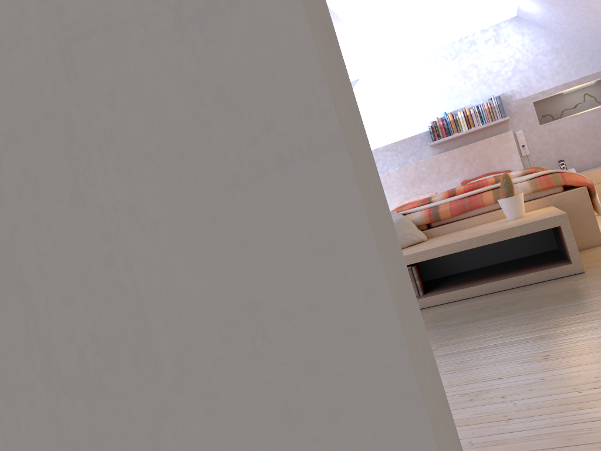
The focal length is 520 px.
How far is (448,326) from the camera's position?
7.63ft

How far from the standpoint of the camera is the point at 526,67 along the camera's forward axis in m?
5.85

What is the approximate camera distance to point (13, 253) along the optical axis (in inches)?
46.3

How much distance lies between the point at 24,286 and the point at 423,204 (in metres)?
4.51

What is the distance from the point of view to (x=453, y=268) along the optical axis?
10.8 feet

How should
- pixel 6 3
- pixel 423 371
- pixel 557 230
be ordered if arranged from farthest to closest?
pixel 557 230
pixel 6 3
pixel 423 371

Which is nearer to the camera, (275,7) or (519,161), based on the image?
(275,7)

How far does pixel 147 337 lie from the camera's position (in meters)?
1.07

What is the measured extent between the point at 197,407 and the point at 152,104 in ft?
2.00

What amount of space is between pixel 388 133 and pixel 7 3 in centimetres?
563

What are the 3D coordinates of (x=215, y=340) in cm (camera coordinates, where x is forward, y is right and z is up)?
(102, -17, -23)

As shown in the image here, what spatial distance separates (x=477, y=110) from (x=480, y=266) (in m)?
3.20

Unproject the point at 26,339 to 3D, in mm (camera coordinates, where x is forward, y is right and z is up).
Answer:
(1186, -624, -259)

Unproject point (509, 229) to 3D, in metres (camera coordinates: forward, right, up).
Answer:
(2.65, 1.06, -0.02)

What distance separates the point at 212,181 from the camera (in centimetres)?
99

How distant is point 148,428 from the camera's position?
109 centimetres

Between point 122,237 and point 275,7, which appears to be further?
point 122,237

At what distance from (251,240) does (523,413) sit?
857 millimetres

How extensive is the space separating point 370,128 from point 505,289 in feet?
13.6

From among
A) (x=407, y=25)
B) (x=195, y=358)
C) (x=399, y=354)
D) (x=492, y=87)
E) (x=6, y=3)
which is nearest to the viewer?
(x=399, y=354)

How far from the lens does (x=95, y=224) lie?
3.58 feet

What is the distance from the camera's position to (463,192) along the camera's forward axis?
513 cm
